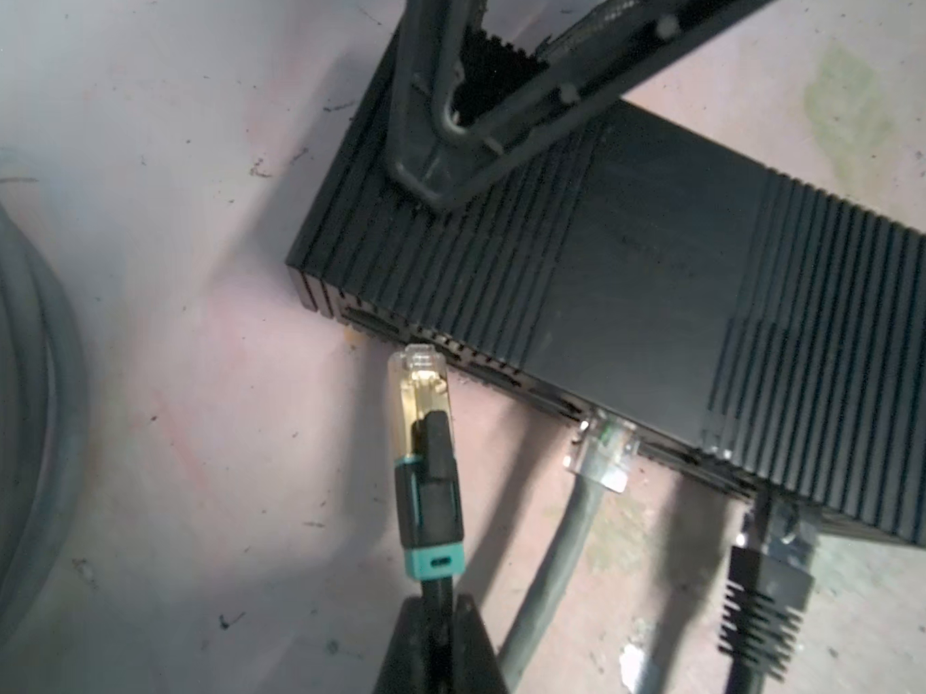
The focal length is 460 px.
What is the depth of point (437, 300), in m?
0.10
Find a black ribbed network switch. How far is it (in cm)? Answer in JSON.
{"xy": [654, 283], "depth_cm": 10.7}
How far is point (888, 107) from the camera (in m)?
0.15
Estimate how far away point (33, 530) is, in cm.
11.2
